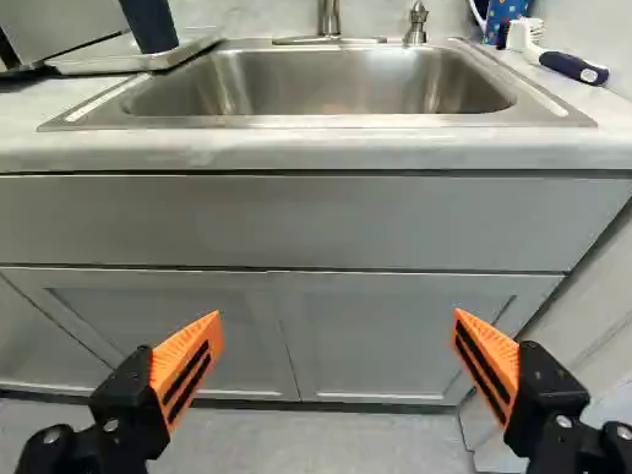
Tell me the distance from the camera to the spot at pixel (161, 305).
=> 53.8 cm
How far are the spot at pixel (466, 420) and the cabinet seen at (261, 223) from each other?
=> 85.5 cm
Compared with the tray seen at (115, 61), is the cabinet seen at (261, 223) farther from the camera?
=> no
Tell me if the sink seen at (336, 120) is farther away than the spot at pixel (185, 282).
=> no
